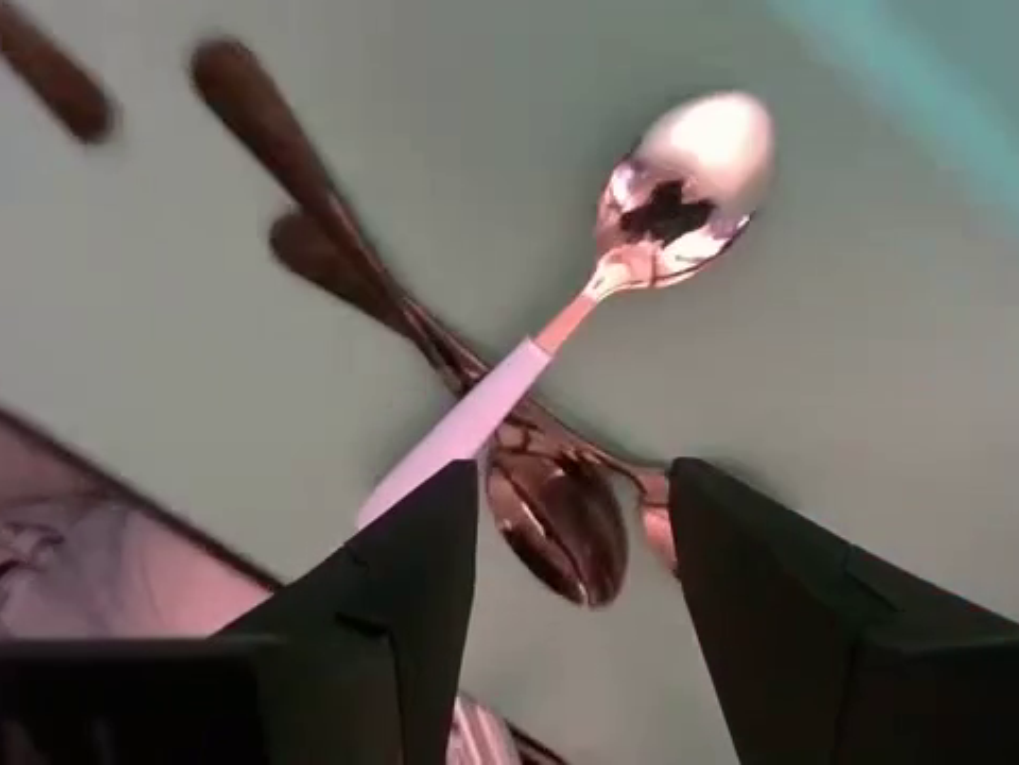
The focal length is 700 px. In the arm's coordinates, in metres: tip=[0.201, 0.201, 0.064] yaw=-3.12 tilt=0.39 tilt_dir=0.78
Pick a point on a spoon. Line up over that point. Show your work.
Spoon: pixel (682, 198)
Spot straight below the gripper: (653, 306)
Error right in the image ≈ 0.004 m
Error up in the image ≈ 0.029 m
Image right, in the arm's axes = (cos(yaw), sin(yaw)) = (cos(-3.12), sin(-3.12)) = (-1.000, -0.022)
Image up, in the arm's axes = (-sin(yaw), cos(yaw)) = (0.022, -1.000)
Move = error right × image right + error up × image up = 0.004 × (-1.000, -0.022) + 0.029 × (0.022, -1.000) = (-0.003, -0.029) m
New position = tip + move = (0.201, 0.201) + (-0.003, -0.029) = (0.198, 0.172) m
Distance to move = √((-0.003)² + (-0.029)²) = 0.029 m
Lined up before moving (within 0.02 m)? 0.029 ≥ 0.02, so no
